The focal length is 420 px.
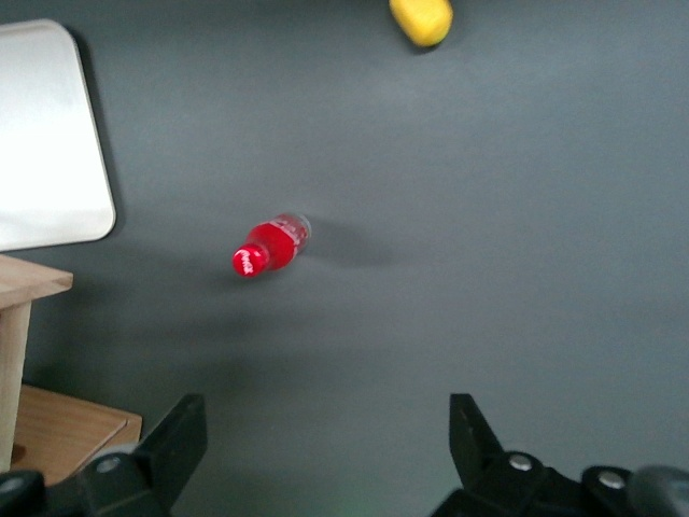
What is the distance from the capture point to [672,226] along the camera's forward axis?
520 millimetres

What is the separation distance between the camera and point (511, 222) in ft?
1.734

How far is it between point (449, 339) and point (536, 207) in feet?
0.677

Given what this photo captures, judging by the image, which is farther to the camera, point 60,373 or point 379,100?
point 60,373

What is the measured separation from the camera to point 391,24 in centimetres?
49.1

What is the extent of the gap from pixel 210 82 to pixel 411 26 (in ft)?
0.827

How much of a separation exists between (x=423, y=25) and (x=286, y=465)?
616 mm

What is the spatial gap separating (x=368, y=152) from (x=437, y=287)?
0.645 ft

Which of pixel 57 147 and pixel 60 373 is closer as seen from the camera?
pixel 57 147

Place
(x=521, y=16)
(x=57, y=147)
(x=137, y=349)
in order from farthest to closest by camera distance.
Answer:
(x=137, y=349) → (x=57, y=147) → (x=521, y=16)

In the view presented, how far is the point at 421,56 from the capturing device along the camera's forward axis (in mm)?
496

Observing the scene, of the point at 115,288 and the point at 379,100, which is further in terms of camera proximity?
the point at 115,288

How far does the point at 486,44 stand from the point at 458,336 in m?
0.368

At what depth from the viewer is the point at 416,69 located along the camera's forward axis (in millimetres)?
499

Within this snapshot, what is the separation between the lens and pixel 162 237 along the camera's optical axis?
1.828 feet

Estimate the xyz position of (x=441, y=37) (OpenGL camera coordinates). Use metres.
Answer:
(0.107, 0.256, -0.476)

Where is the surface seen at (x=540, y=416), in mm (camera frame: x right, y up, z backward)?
(269, -222, -579)

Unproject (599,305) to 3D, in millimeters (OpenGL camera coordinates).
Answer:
(329, -61, -544)

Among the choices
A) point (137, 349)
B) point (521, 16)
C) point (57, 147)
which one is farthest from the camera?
point (137, 349)

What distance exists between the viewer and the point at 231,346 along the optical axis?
58.3cm

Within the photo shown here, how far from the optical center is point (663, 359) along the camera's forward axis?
554mm

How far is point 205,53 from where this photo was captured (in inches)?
19.97

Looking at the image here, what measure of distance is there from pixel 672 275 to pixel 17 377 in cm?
74.4
